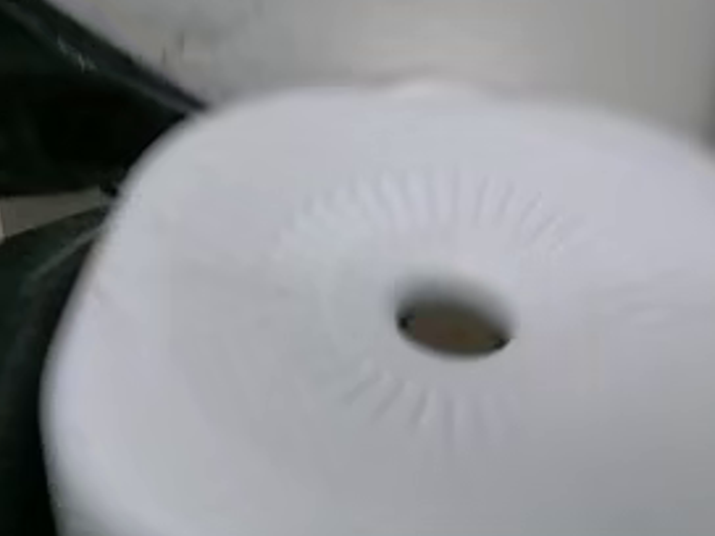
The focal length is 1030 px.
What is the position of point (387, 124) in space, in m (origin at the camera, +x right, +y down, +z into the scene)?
(0.003, -0.013, 0.090)

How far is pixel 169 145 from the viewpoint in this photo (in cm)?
8.8

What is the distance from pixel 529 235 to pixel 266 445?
2.8 cm

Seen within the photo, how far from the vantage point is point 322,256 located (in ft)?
0.25

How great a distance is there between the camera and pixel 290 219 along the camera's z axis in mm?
80

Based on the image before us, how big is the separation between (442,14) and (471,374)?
0.05 metres

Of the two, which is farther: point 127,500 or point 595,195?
point 595,195

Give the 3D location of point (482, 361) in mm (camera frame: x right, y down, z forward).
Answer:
(8, 6, 72)

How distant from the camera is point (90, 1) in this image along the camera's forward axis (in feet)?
0.35

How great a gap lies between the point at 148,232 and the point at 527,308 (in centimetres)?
2.9

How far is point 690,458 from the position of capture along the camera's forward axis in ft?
0.22

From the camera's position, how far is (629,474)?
0.07m

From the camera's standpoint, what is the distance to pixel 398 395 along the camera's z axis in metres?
0.07

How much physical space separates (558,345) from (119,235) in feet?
0.11

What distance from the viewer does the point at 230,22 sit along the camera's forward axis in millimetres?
107
